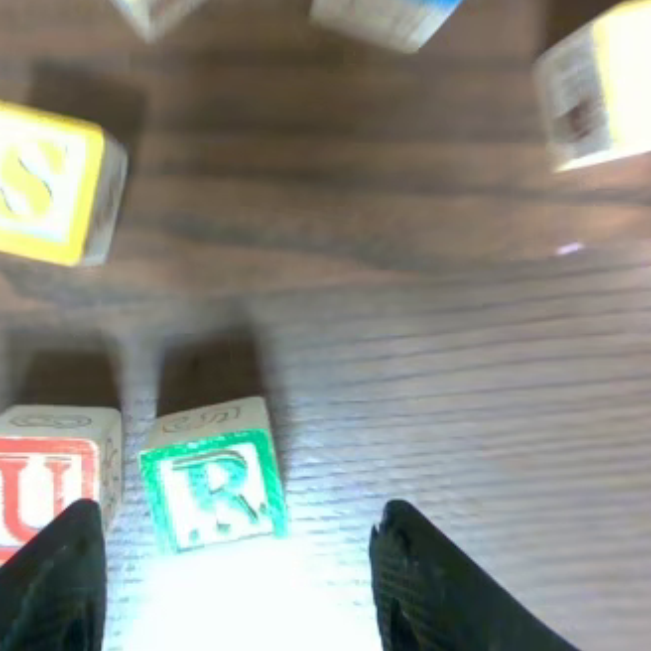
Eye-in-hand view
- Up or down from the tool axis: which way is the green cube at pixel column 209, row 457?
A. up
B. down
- B. down
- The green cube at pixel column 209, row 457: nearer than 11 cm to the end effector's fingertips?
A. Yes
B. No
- A. Yes
